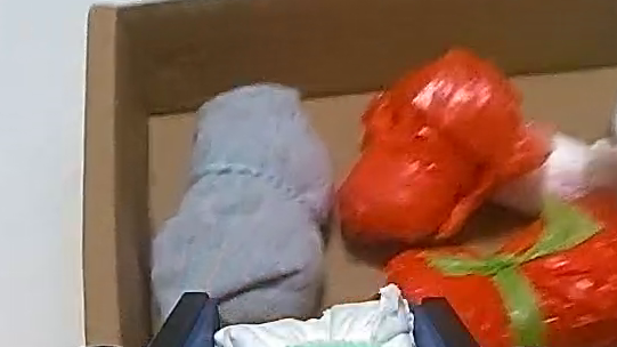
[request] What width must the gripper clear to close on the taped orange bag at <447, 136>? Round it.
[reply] 4cm
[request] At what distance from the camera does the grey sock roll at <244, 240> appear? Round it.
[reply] 20cm
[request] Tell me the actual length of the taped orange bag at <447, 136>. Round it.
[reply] 6cm
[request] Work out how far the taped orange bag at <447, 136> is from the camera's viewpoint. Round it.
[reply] 22cm
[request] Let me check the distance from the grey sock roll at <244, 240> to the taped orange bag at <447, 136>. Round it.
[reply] 6cm
